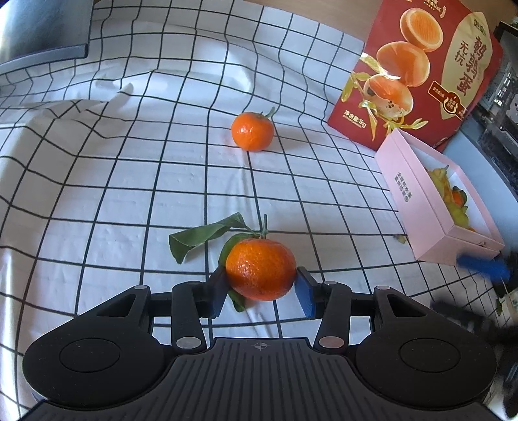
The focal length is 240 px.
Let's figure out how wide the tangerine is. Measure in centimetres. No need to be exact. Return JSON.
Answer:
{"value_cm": 4}
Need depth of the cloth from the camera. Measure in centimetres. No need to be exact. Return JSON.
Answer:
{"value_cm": 20}
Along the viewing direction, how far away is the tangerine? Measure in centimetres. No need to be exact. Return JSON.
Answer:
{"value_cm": 13}
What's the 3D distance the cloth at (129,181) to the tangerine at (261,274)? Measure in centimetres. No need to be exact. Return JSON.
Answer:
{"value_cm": 15}
